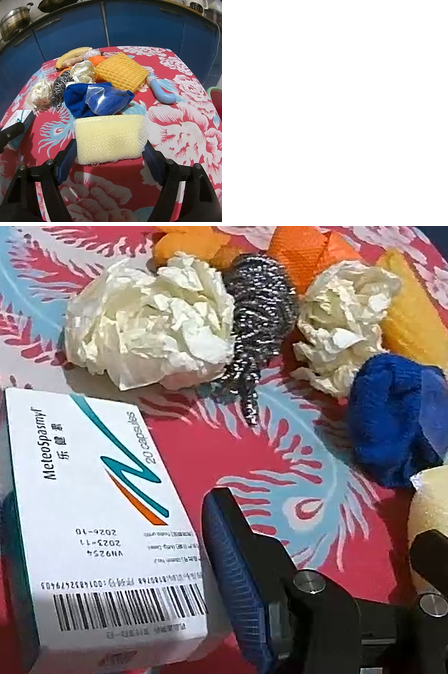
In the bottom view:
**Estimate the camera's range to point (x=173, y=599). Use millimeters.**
Roughly 107 millimetres.

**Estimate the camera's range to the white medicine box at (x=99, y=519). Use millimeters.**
Roughly 111 millimetres.

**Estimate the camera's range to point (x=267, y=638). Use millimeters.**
Roughly 78 millimetres.

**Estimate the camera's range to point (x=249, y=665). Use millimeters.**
Roughly 142 millimetres.

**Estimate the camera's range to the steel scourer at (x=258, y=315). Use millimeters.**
Roughly 190 millimetres.

